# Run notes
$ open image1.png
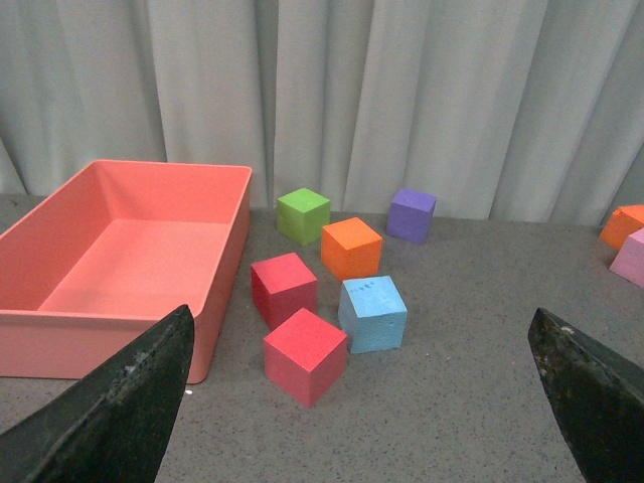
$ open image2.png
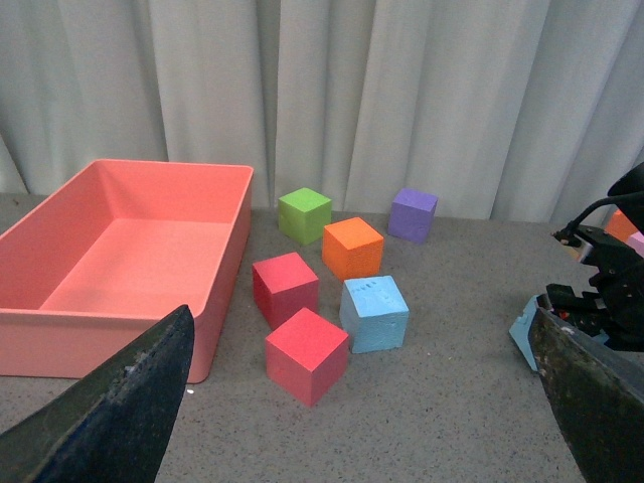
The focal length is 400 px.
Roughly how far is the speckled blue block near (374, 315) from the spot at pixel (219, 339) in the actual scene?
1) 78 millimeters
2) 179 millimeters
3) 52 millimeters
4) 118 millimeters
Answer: 2
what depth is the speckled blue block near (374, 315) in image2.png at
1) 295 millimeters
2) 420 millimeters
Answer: 2
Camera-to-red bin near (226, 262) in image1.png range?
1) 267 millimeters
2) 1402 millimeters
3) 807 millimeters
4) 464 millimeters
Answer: 4
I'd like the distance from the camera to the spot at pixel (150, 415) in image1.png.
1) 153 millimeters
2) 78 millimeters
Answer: 2
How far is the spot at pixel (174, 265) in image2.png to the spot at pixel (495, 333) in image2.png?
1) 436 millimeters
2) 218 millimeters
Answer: 1
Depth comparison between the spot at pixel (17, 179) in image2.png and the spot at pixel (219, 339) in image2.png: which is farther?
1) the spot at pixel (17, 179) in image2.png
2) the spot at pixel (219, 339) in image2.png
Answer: 1
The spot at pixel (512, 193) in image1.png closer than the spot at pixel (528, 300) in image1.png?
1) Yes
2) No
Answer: 2
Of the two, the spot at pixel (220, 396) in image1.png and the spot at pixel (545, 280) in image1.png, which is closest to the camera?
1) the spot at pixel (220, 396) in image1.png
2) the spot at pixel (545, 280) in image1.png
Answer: 1
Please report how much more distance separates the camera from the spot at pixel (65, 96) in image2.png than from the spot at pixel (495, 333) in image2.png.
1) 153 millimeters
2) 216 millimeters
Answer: 1
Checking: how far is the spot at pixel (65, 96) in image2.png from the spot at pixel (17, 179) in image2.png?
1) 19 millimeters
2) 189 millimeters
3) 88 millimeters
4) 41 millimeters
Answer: 2
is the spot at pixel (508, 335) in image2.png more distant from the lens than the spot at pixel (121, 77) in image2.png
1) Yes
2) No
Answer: 2
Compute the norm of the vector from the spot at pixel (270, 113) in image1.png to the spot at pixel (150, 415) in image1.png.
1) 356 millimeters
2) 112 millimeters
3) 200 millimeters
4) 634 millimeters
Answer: 4
